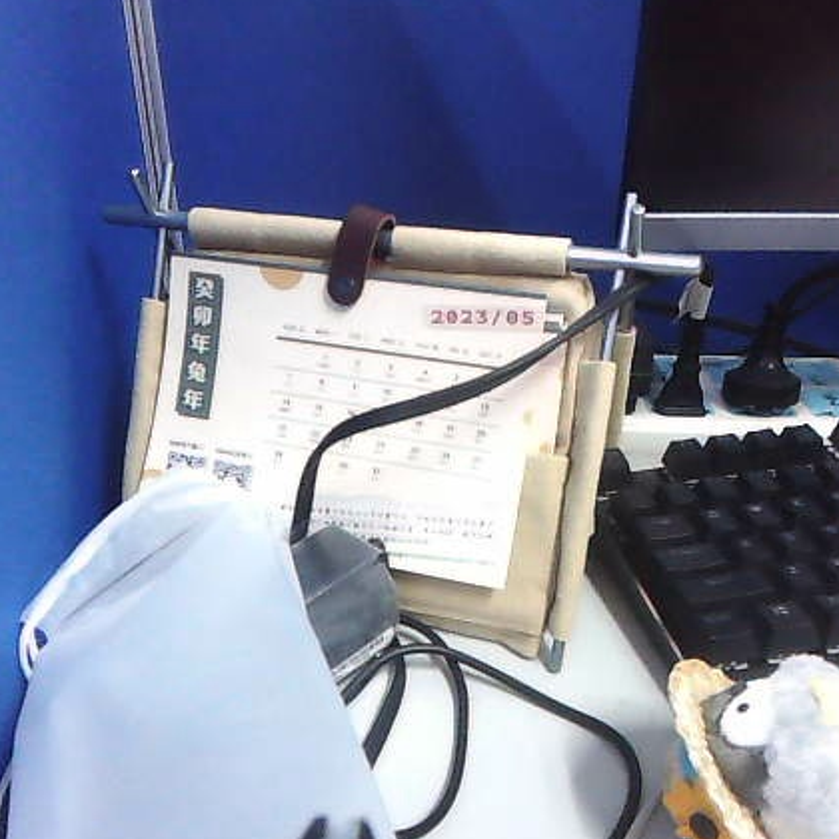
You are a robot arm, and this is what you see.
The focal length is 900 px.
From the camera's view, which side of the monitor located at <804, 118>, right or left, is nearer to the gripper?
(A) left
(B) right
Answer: (A)
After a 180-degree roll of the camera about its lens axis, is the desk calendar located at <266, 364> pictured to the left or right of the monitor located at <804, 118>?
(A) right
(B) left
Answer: (A)
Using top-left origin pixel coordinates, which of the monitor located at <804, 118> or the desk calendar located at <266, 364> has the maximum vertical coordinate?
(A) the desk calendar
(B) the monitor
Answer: (A)
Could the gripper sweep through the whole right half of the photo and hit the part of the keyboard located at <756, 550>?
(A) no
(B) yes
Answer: (B)
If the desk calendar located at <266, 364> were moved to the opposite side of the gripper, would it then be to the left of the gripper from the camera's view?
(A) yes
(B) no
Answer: (B)
